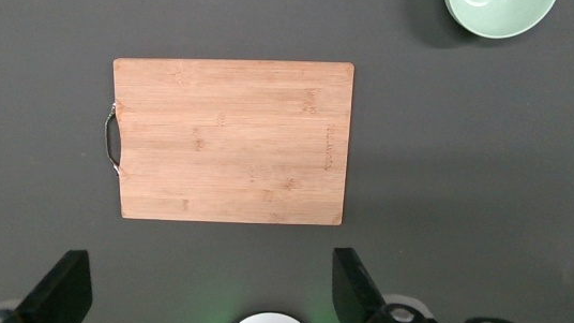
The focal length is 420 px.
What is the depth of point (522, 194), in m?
0.610
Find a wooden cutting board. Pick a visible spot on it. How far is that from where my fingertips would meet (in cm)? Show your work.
Where the fingertips would meet: pixel (212, 275), depth ~ 16.4 cm
Wooden cutting board: pixel (237, 141), depth ~ 59.5 cm
Forward = object depth - fingertip depth = 59.5 - 16.4 = 43.1 cm
Right of the fingertips ~ 0.8 cm
Down from the fingertips ~ -3.0 cm
Distance = sqrt(forward**2 + right**2 + down**2) = sqrt(43.1**2 + 0.8**2 + (-3.0)**2) = 43.2 cm
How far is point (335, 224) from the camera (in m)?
0.620
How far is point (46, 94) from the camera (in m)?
0.600
